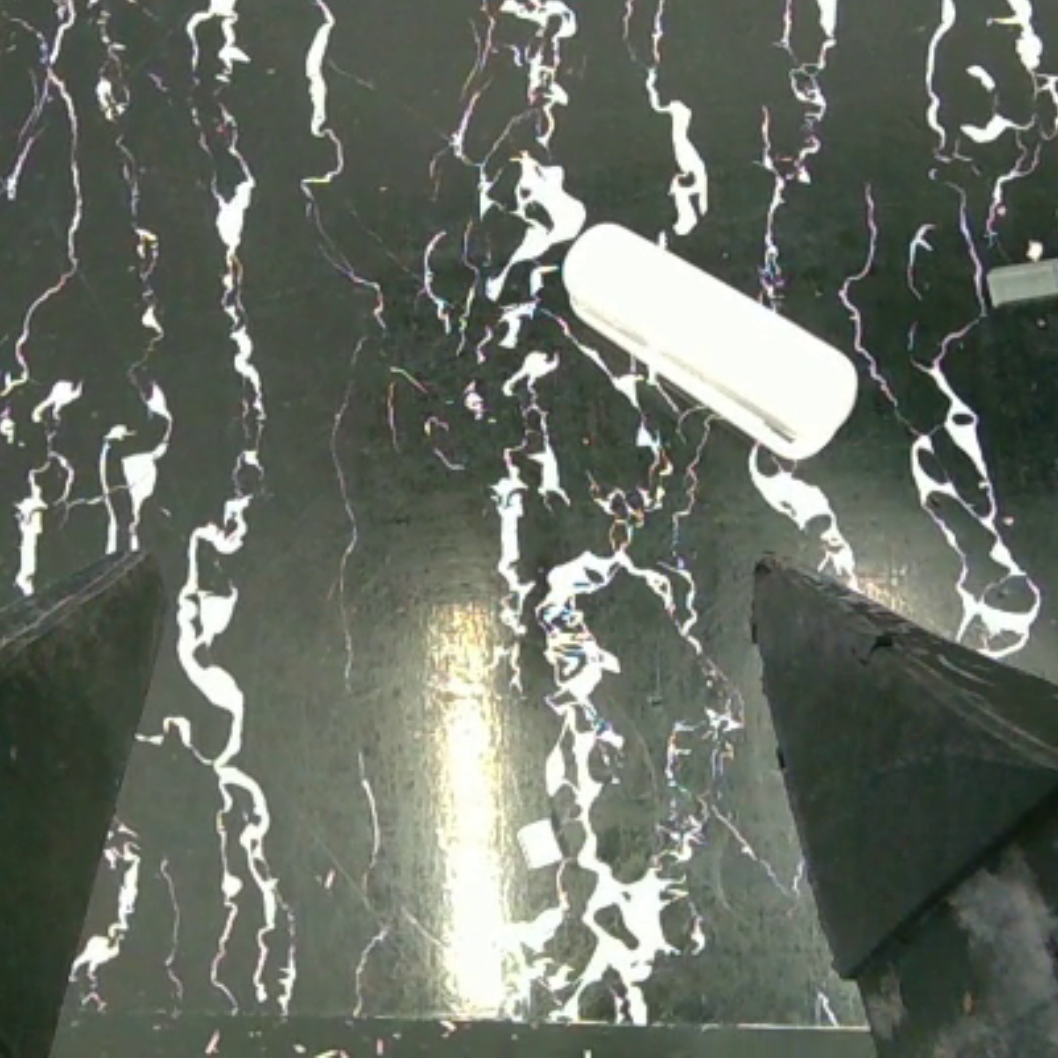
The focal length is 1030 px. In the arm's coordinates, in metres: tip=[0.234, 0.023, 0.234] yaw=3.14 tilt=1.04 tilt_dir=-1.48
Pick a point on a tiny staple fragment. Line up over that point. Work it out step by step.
Tiny staple fragment: at (1025, 280)
Where the gripper would land: (557, 595)
Error right in the picture ≈ 0.166 m
Error up in the picture ≈ 0.110 m
Picture right, in the arm's axes = (cos(yaw), sin(yaw)) = (cos(3.14), sin(3.14)) = (-1.000, 0.002)
Picture up, in the arm's axes = (-sin(yaw), cos(yaw)) = (-0.002, -1.000)
Move = error right × picture right + error up × picture up = 0.166 × (-1.000, 0.002) + 0.110 × (-0.002, -1.000) = (-0.166, -0.110) m
Target = tip + move = (0.234, 0.023) + (-0.166, -0.110) = (0.068, -0.087) m
Distance to move = √((-0.166)² + (-0.110)²) = 0.199 m
Lined up to begin with (within 0.02 m)? 0.199 ≥ 0.02, so no
